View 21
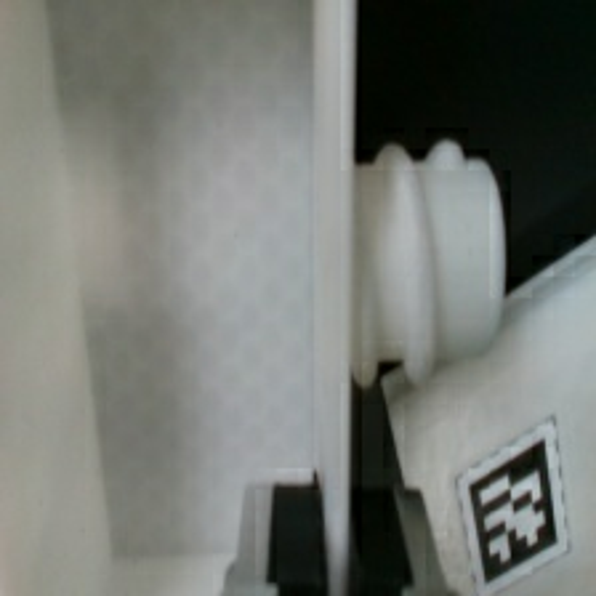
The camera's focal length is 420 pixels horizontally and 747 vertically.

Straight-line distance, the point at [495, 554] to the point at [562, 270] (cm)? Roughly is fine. 5 cm
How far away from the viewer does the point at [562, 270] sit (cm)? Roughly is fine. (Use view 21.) 11 cm
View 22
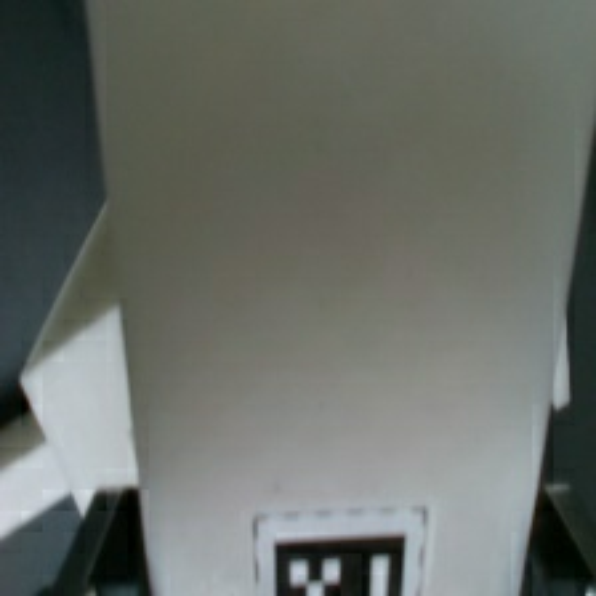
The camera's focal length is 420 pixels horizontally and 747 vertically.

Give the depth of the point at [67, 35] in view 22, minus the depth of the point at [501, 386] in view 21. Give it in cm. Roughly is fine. 9 cm
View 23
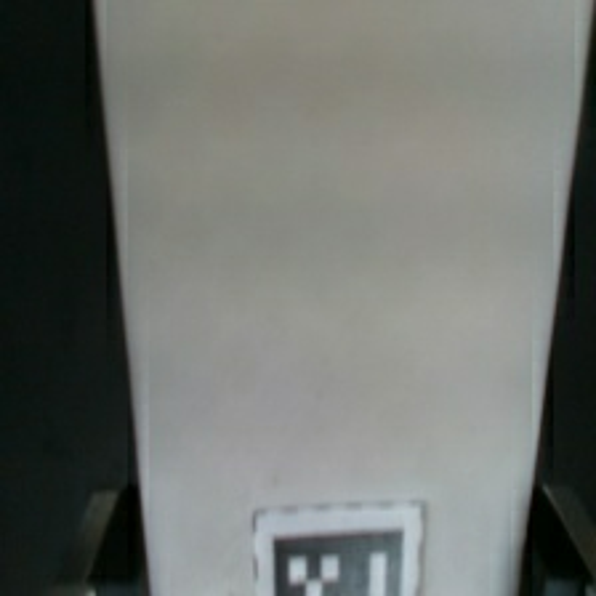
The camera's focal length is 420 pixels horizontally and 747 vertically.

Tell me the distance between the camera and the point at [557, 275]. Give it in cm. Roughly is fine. 26 cm
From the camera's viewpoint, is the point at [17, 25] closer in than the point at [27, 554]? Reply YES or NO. YES
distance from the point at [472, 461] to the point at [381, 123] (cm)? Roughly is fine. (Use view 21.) 5 cm
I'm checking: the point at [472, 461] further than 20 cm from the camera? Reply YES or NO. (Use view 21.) NO
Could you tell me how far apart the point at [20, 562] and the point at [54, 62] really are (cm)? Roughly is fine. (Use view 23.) 16 cm
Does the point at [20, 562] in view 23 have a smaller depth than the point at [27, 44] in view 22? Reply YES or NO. NO
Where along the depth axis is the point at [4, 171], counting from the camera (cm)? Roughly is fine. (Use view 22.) 21 cm
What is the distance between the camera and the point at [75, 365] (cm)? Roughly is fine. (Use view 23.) 22 cm
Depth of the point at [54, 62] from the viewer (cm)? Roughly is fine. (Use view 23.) 20 cm
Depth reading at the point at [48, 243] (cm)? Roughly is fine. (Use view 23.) 21 cm
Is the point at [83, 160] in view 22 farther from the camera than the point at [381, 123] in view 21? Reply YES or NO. YES
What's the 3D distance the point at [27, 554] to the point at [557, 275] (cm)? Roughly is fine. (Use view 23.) 32 cm
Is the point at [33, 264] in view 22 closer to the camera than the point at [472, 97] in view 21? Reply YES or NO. NO
